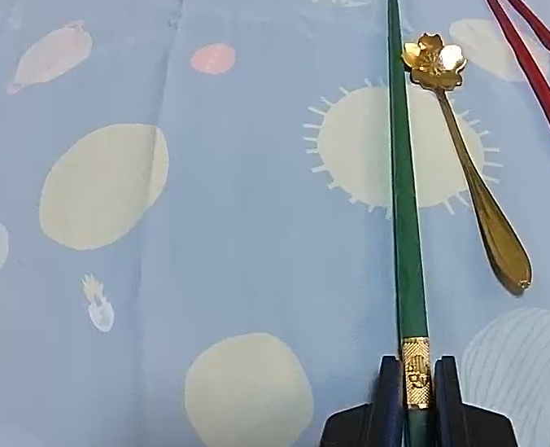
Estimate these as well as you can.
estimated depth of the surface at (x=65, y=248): 6in
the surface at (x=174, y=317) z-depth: 5in
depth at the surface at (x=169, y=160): 7in
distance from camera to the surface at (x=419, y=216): 6in
